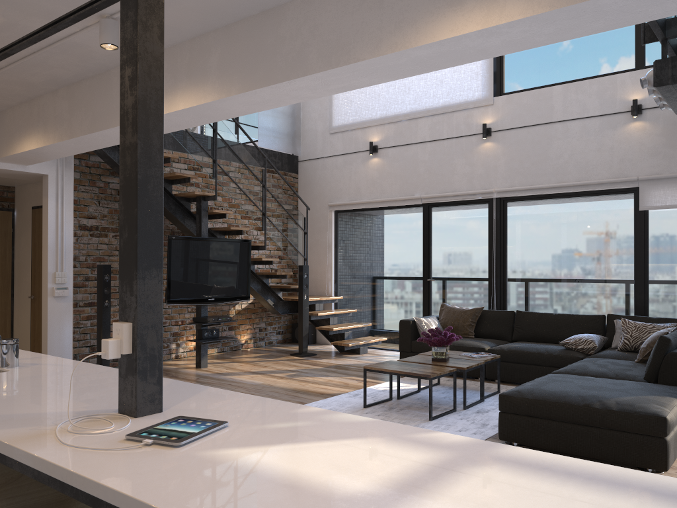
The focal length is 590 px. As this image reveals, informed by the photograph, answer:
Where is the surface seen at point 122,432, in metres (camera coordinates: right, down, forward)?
(-0.61, 0.48, 1.67)

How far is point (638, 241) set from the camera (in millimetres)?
6333

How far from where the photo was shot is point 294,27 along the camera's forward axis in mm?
3259

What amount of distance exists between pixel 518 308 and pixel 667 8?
5.15m

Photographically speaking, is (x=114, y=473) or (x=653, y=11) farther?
(x=653, y=11)

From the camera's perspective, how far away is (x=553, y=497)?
1200 millimetres

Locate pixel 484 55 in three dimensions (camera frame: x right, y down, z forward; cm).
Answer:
(72, -102, 288)

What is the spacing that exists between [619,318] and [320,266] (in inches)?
174

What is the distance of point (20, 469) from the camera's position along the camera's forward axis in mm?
1532

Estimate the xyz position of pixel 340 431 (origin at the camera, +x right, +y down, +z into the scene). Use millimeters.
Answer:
(5, 482, 1677)

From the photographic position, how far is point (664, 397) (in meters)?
3.68

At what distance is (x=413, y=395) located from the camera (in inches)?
212

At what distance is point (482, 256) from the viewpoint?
24.5 ft

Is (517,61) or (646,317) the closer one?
(646,317)

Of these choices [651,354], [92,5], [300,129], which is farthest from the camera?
[300,129]

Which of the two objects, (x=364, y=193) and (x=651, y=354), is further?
(x=364, y=193)

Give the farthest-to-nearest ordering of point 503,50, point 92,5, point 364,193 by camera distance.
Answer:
point 364,193 → point 503,50 → point 92,5

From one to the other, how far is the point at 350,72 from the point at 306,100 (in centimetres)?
59

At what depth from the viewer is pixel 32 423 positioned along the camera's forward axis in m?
1.76

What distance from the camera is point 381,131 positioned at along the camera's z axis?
27.4 ft

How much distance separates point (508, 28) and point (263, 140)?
641 cm

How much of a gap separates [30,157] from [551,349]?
5371mm

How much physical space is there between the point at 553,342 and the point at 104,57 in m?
5.06
